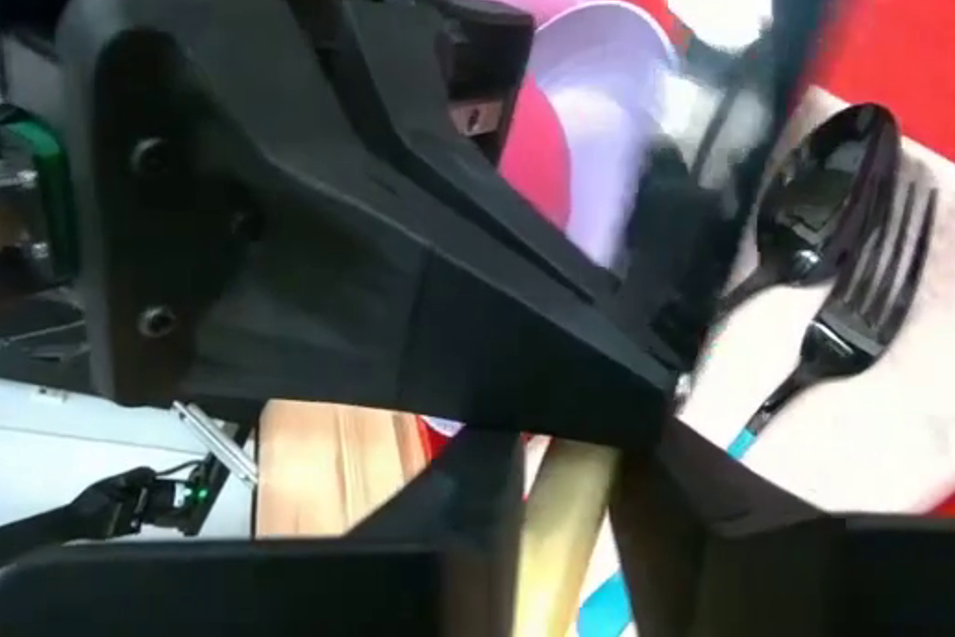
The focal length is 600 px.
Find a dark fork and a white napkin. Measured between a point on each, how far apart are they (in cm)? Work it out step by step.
Dark fork: at (850, 334), depth ≈ 19.3 cm
White napkin: at (891, 434), depth ≈ 17.3 cm
Difference across the image ≈ 2.8 cm
Depth difference = 19.3 - 17.3 = 2.0 cm
Total distance = √(difference across the image² + depth difference²) = √(2.8² + 2.0²) = 3.4 cm
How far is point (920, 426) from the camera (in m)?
0.168
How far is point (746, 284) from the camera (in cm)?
23.1
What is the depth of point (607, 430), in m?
0.081
